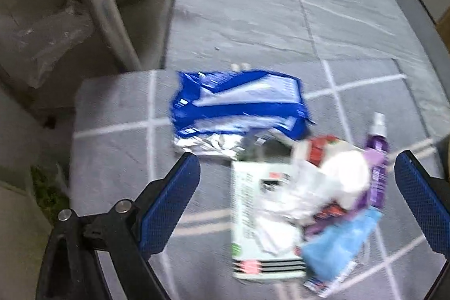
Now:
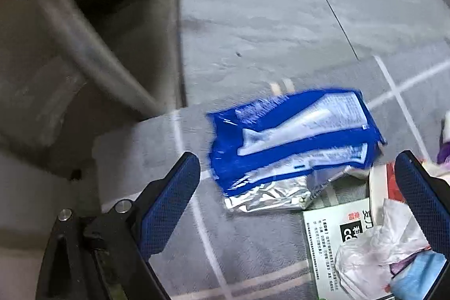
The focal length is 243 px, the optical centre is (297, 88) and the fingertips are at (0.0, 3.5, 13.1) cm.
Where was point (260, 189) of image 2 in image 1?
[205, 138]
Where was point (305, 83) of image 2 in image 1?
[259, 66]
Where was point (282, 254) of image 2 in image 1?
[211, 198]
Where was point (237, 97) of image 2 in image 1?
[203, 68]
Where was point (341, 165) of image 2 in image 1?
[271, 128]
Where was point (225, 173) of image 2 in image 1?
[180, 118]
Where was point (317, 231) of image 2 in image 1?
[242, 179]
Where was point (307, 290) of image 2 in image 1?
[226, 237]
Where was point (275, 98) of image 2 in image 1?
[232, 72]
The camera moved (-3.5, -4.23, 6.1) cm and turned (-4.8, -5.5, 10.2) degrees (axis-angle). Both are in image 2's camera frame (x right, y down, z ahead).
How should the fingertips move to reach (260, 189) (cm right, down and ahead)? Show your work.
Same point in image 1: (205, 138)
Lens distortion: small
With the camera's turn undone = (205, 138) rotated by (4.8, 5.5, -10.2) degrees = (240, 129)
Shift in y = 129 − 189 = -60 px
Pixels from centre = 129 − 88 = 41 px
Depth = (focal length × move down − pixels from centre × move ahead) ÷ shift = (243 × (-4.23) − 41 × 6.1) ÷ (-60) = (-1027.89 − 250.1) ÷ (-60) = -1277.99 ÷ (-60) = 21.3 cm
Right of the camera ≈ -3.4 cm
Down from the camera ≈ 9.5 cm
From the fingertips = (right, down, depth) − fingertips = (-3.4, 9.5, 21.3) − (0.0, 3.5, 13.1) = (-3.4, 6.0, 8.2) cm
Between the fingers? no
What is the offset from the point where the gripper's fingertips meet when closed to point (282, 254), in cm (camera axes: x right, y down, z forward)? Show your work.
Same point in image 1: (211, 198)
Lens distortion: too large to triangulate
Estimated depth ≈ 18.6 cm
Right of the camera ≈ -1.4 cm
Down from the camera ≈ 15.3 cm
From the fingertips = (right, down, depth) − fingertips = (-1.4, 15.3, 18.6) − (0.0, 3.5, 13.1) = (-1.4, 11.8, 5.5) cm
Between the fingers? no
